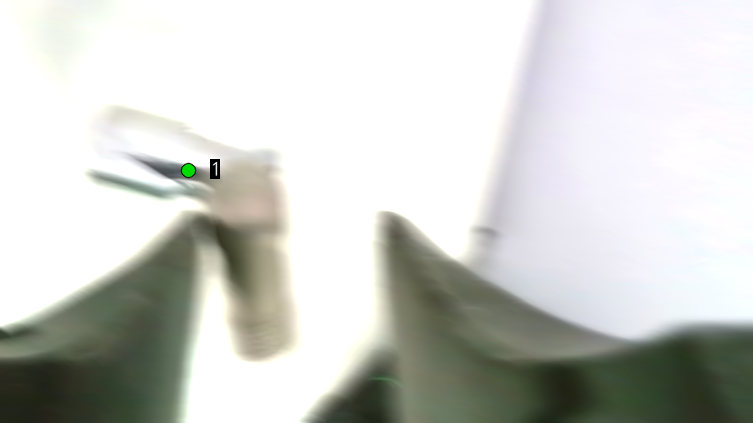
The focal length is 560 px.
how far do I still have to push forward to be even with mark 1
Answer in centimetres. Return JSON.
{"result_cm": 2.7}
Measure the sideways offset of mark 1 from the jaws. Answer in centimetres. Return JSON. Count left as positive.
{"left_cm": 3.3}
